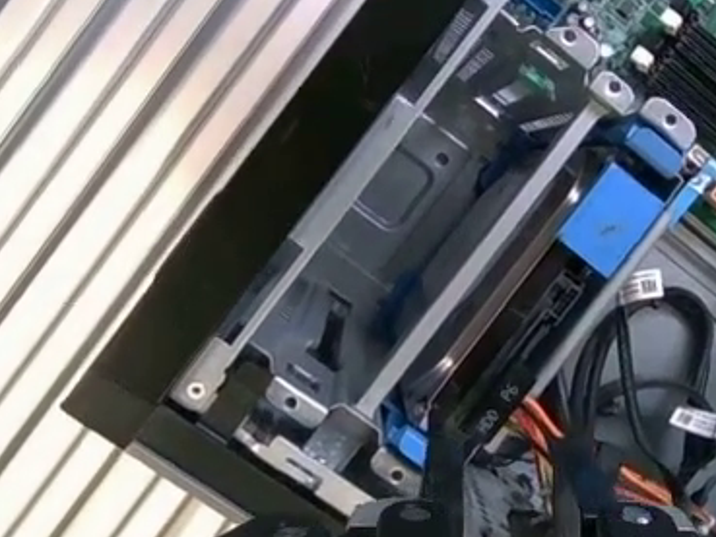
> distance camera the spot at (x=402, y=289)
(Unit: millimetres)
Close to 363 millimetres.
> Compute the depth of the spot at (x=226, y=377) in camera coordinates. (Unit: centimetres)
Somewhere near 20.5 centimetres.
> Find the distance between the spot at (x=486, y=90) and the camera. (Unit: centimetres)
Maybe 32.2 centimetres.
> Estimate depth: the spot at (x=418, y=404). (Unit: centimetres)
Around 22.2 centimetres.
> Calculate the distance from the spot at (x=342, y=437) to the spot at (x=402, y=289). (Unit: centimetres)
approx 14.8 centimetres
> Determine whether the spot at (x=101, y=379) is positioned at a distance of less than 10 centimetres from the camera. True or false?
False.
